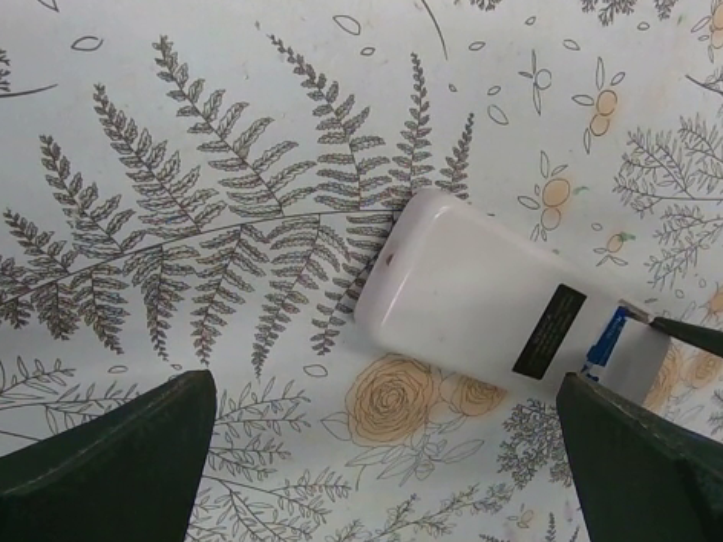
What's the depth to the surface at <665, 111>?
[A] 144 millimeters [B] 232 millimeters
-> [B] 232 millimeters
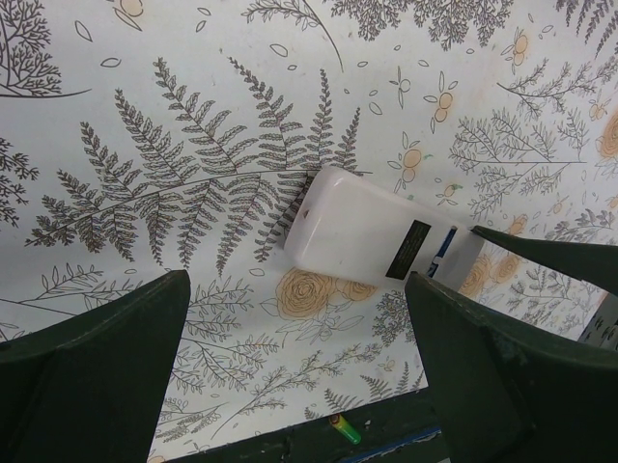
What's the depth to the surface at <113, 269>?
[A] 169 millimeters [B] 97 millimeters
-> [A] 169 millimeters
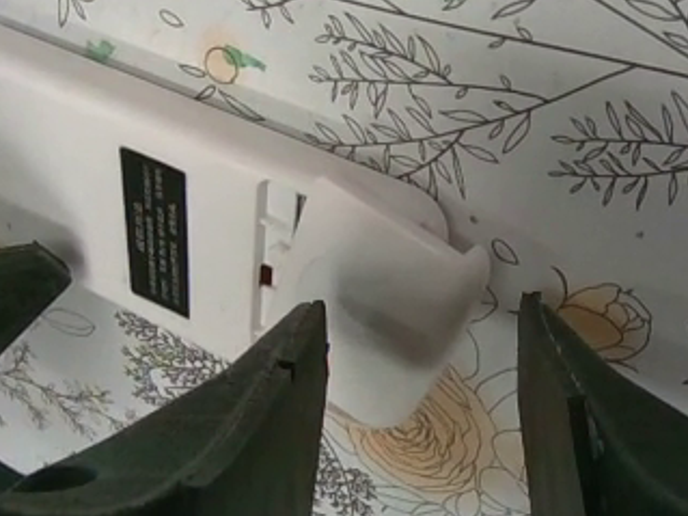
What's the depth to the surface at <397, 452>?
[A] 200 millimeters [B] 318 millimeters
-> [A] 200 millimeters
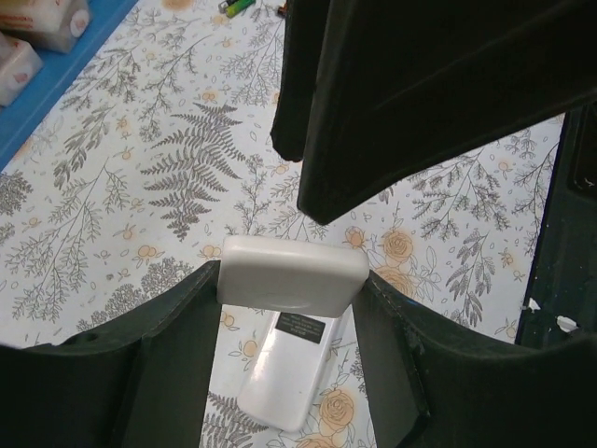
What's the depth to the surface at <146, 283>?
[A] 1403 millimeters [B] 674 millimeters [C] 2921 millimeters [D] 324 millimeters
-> [D] 324 millimeters
